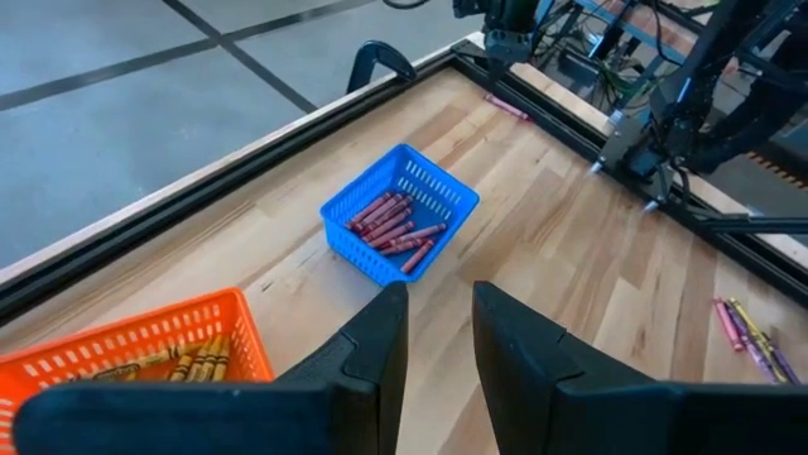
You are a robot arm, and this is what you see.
Q: Distance the end effector must still advance to draw level with the yellow crayon near (x=222, y=359)?
a. 2 in
b. 3 in
c. 4 in
d. 7 in
A: d
Q: Describe the move, relative to the hand, that would put the fingertips at the orange basket near (x=48, y=364).
a. 10 in to the left; 5 in up; 5 in forward
b. 10 in to the right; 5 in down; 5 in forward
c. 10 in to the right; 5 in up; 5 in forward
d. 10 in to the left; 5 in down; 5 in forward
A: d
Q: In tool terms, how much left/right and up/down until the tool tip points at the yellow crayon near (x=222, y=359)?
a. 6 in to the right; 6 in up
b. 6 in to the left; 6 in up
c. 6 in to the left; 6 in down
d. 6 in to the right; 6 in down
A: c
Q: I need to center on the blue basket near (x=402, y=172). Shift left or right?
a. left
b. right
A: a
Q: How far ahead of your fingertips is the blue basket near (x=402, y=172), counting only the way the gripper faces?
a. 15 in
b. 103 in
c. 55 in
d. 29 in
A: a
